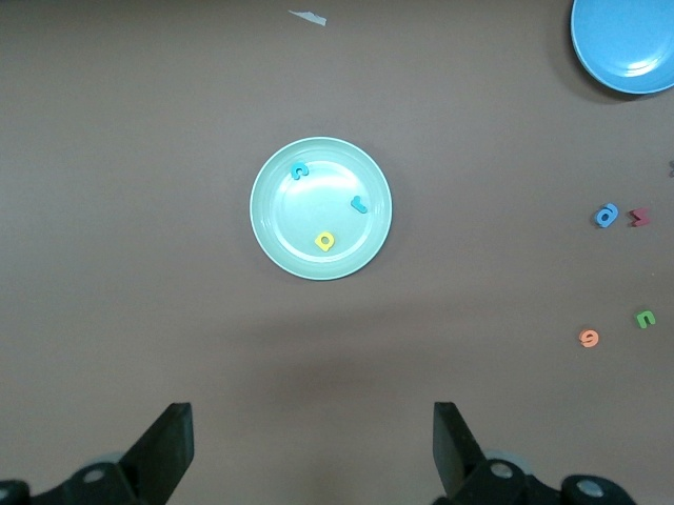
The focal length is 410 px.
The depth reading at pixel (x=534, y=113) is 22.8 inches.
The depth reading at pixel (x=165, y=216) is 23.2 inches.
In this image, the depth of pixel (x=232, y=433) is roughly 24.4 inches.
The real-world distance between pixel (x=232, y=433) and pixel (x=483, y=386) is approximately 15.3 inches.
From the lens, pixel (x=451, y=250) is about 23.5 inches away.
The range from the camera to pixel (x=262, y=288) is 23.6 inches.
